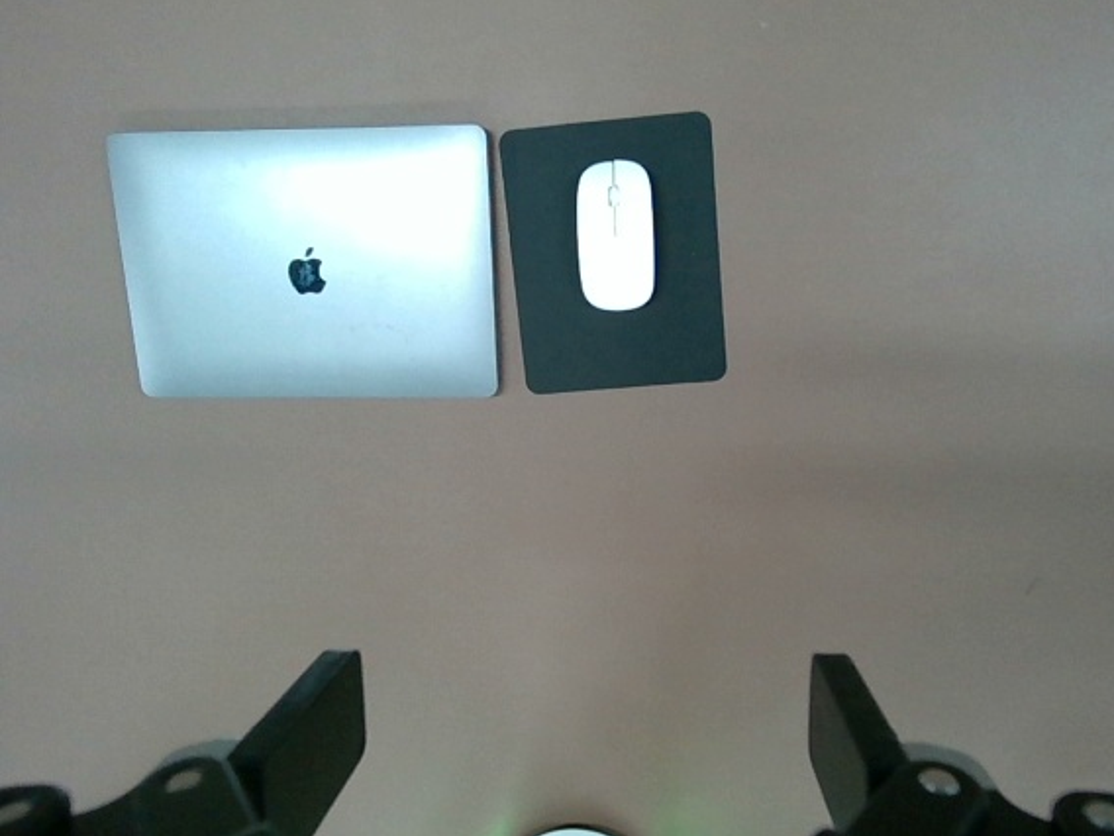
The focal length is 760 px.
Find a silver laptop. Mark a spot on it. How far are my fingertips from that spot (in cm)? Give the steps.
Where the fingertips would meet: at (586, 692), depth ≈ 16.4 cm
Silver laptop: at (310, 260), depth ≈ 60.3 cm
Forward = object depth − fingertip depth = 60.3 − 16.4 = 43.9 cm
Right of the fingertips ≈ -24.7 cm
Down from the fingertips ≈ -17.8 cm
Straight-line distance = √(forward² + right² + down²) = √(43.9² + (-24.7)² + (-17.8)²) = 53.4 cm
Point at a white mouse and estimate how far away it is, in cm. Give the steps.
Pixel: (612, 199)
Edges: (615, 159), (615, 311)
Size in the image = 311 − 159 = 152 px
Physical size ≈ 11.5 cm
Distance from the camera = focal length × physical size ÷ size in the image = 760 × 11.5 ÷ 152 = 57.5 cm
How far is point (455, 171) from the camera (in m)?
0.585
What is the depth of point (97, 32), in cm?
57.9
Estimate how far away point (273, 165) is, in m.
0.590
